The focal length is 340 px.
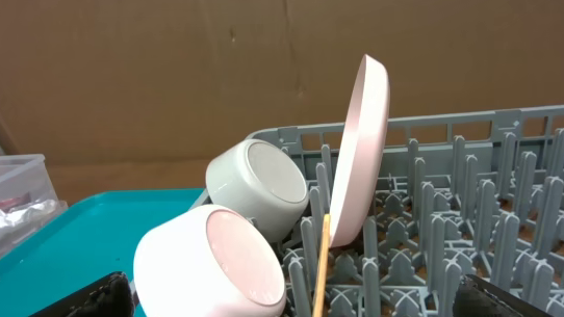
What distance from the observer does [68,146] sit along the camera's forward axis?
0.817 m

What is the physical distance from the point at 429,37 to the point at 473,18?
6.5cm

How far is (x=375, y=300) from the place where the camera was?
0.909ft

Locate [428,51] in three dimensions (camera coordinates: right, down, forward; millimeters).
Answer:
(230, -169, 528)

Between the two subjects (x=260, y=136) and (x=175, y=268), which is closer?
(x=175, y=268)

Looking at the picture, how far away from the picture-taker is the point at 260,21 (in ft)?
1.878

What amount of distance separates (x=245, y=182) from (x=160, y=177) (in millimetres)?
403

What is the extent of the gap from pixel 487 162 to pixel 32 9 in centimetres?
85.1

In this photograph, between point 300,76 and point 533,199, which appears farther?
point 300,76

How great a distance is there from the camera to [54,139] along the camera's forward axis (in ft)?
2.691

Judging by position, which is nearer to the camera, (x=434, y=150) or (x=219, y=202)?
(x=219, y=202)

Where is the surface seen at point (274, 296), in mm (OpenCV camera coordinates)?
(-5, 98, 236)

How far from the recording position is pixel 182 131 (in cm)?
70.7

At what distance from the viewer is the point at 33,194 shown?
1.743 ft

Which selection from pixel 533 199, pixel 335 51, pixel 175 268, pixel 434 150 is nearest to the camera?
pixel 175 268

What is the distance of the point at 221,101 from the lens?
2.144ft

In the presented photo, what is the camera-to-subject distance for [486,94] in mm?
532

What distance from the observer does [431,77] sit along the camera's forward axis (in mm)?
542

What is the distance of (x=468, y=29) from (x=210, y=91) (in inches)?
17.61

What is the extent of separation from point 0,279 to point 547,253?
628 mm

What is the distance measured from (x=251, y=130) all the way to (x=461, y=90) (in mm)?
376

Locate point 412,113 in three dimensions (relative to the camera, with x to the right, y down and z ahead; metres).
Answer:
(0.224, -0.077, 0.574)

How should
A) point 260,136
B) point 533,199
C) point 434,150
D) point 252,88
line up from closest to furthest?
point 533,199
point 434,150
point 260,136
point 252,88
